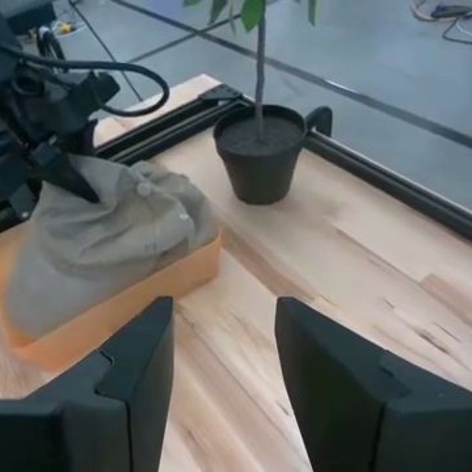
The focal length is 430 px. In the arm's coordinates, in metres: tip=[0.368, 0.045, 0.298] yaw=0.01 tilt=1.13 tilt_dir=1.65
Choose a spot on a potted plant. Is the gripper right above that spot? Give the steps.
Potted plant: at (262, 155)
Spot straight below the gripper: below the image
Offset right in the image ≈ 0.053 m
Offset up in the image ≈ 0.368 m
Image right, in the arm's axes = (cos(yaw), sin(yaw)) = (cos(0.01), sin(0.01)) = (1.000, 0.010)
Image up, in the arm's axes = (-sin(yaw), cos(yaw)) = (-0.010, 1.000)
Move = offset right × image right + offset up × image up = 0.053 × (1.000, 0.010) + 0.368 × (-0.010, 1.000) = (0.049, 0.369) m
Target = tip + move = (0.368, 0.045) + (0.049, 0.369) = (0.417, 0.414) m
Distance to move = √(0.049² + 0.369²) = 0.372 m
Lined up (within 0.02 m)? 0.372 ≥ 0.02, so no
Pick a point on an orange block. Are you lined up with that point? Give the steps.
Orange block: at (156, 285)
Spot straight below the gripper: below the image
Offset right in the image ≈ -0.082 m
Offset up in the image ≈ 0.225 m
Image right, in the arm's axes = (cos(yaw), sin(yaw)) = (cos(0.01), sin(0.01)) = (1.000, 0.010)
Image up, in the arm's axes = (-sin(yaw), cos(yaw)) = (-0.010, 1.000)
Move = offset right × image right + offset up × image up = -0.082 × (1.000, 0.010) + 0.225 × (-0.010, 1.000) = (-0.084, 0.224) m
Target = tip + move = (0.368, 0.045) + (-0.084, 0.224) = (0.284, 0.269) m
Distance to move = √((-0.084)² + 0.224²) = 0.239 m
Lined up (within 0.02 m)? 0.239 ≥ 0.02, so no
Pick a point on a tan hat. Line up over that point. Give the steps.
Tan hat: at (108, 235)
Spot straight below the gripper: below the image
Offset right in the image ≈ -0.124 m
Offset up in the image ≈ 0.254 m
Image right, in the arm's axes = (cos(yaw), sin(yaw)) = (cos(0.01), sin(0.01)) = (1.000, 0.010)
Image up, in the arm's axes = (-sin(yaw), cos(yaw)) = (-0.010, 1.000)
Move = offset right × image right + offset up × image up = -0.124 × (1.000, 0.010) + 0.254 × (-0.010, 1.000) = (-0.127, 0.253) m
Target = tip + move = (0.368, 0.045) + (-0.127, 0.253) = (0.241, 0.298) m
Distance to move = √((-0.127)² + 0.253²) = 0.283 m
Lined up to begin with (within 0.02 m)? 0.283 ≥ 0.02, so no
